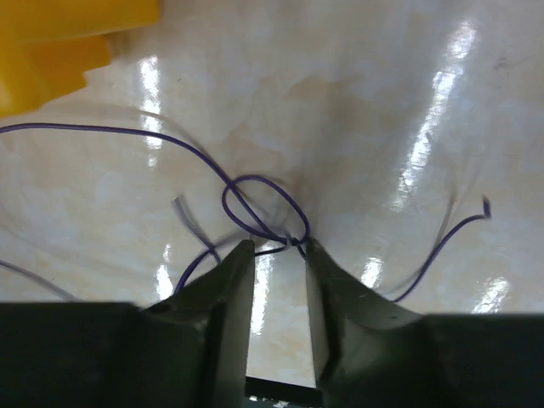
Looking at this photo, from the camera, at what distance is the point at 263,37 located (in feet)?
0.355

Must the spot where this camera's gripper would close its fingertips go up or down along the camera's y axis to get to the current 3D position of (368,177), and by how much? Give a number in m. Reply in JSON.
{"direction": "up", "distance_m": 0.030}

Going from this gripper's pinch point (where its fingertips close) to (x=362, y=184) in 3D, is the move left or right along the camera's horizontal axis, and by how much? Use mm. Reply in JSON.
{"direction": "right", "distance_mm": 33}

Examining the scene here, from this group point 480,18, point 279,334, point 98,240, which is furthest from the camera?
point 279,334

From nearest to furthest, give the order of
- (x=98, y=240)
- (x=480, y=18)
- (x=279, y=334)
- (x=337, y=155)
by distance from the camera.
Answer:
(x=480, y=18)
(x=337, y=155)
(x=98, y=240)
(x=279, y=334)

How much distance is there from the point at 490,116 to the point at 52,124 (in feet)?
0.541

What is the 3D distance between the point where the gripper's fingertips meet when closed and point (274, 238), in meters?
0.004

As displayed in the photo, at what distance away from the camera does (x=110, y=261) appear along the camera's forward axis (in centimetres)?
16.8

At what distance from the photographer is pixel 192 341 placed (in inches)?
1.89

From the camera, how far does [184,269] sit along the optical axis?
166mm

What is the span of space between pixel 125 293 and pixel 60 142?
86 mm

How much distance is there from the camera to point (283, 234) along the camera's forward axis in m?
0.149

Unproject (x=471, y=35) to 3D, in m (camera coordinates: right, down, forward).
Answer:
(0.061, -0.053, 0.102)

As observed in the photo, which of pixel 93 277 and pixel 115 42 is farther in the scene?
pixel 93 277

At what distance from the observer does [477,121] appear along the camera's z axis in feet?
0.380

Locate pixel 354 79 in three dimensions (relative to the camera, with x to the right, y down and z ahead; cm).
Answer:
(2.6, -4.3, 11.2)

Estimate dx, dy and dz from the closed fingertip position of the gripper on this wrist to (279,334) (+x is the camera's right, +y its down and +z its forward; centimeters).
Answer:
(0.1, 5.3, 3.5)

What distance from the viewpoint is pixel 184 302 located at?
0.256 ft

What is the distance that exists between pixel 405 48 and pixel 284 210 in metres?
0.075

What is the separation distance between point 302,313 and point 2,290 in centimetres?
17.0

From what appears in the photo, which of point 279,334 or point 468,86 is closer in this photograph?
point 468,86

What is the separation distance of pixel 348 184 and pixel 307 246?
3.1 cm

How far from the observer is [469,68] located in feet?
0.351

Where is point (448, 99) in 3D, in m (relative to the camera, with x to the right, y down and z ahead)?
(0.059, -0.036, 0.113)

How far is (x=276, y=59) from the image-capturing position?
0.366ft

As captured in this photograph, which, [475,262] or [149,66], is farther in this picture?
[475,262]

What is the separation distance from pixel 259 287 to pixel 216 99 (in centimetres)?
9.3
